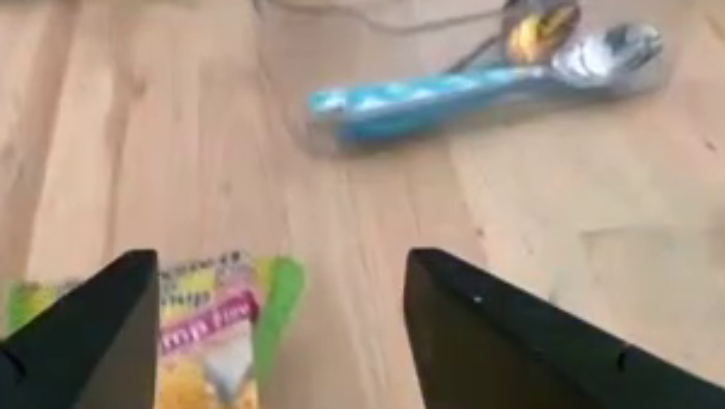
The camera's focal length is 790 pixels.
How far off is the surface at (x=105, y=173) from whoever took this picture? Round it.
Approximately 44 cm.
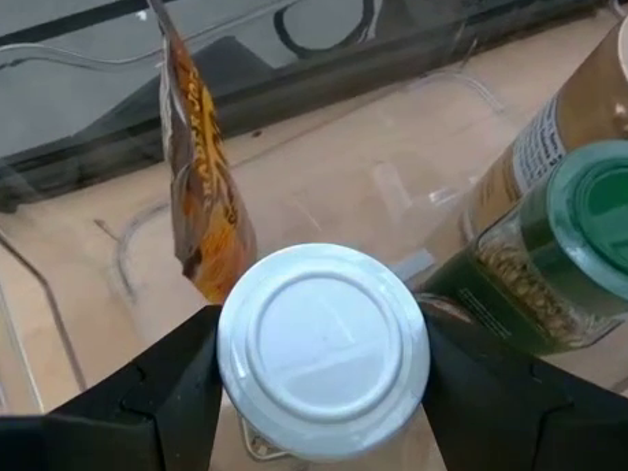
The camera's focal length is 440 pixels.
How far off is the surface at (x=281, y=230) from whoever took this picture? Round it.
Approximately 22 cm.
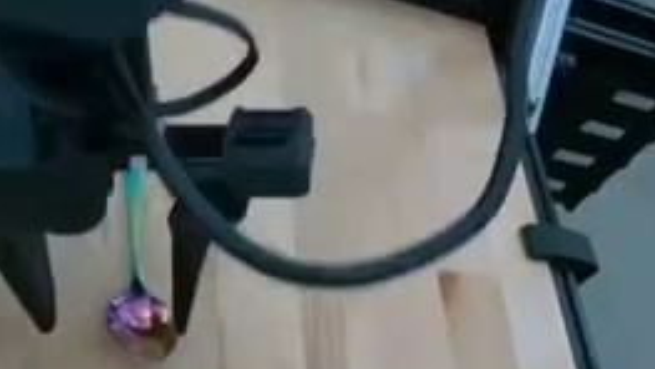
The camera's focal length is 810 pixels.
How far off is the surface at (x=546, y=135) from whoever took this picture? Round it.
Approximately 77 cm.
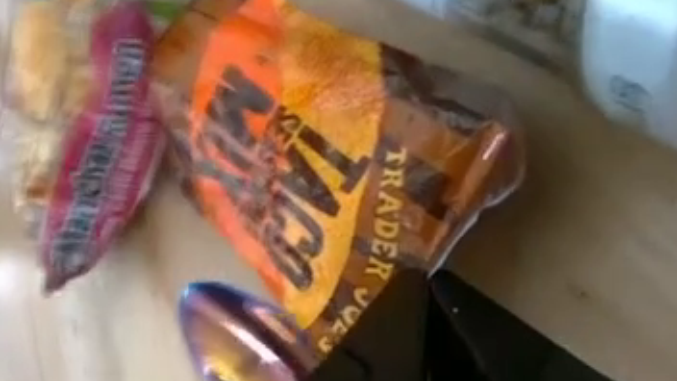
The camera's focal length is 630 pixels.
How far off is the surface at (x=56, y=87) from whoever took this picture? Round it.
Approximately 19 cm.
